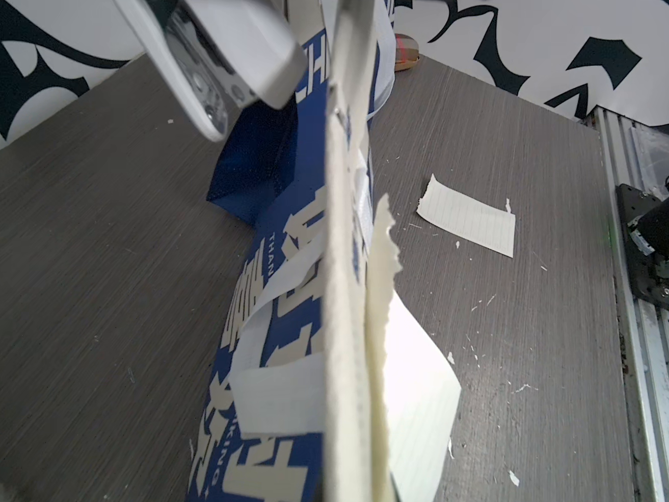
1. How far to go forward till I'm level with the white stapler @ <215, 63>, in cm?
5.9 cm.
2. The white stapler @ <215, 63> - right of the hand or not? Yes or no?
No.
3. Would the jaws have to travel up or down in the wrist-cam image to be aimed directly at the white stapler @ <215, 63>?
Up.
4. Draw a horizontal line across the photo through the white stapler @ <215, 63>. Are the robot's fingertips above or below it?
Below.
